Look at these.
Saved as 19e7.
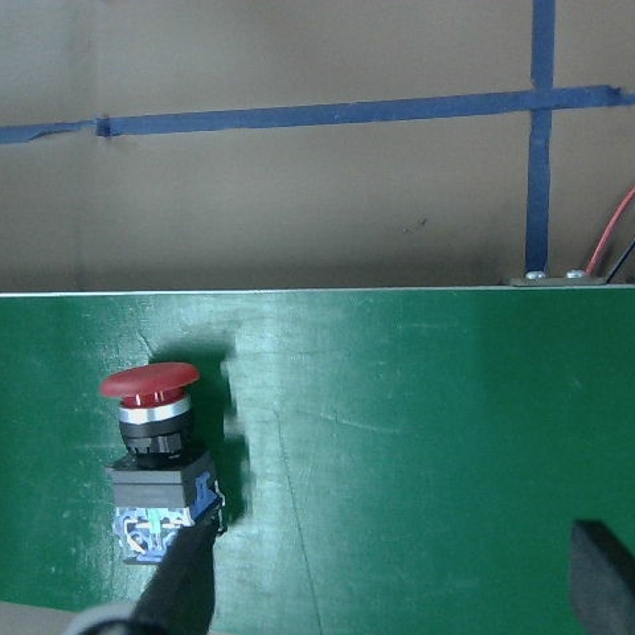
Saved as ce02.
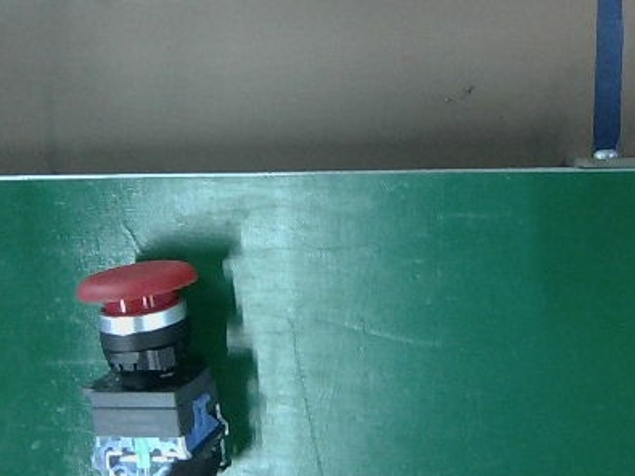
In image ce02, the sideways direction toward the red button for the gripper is left.
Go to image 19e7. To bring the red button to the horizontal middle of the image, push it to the right.
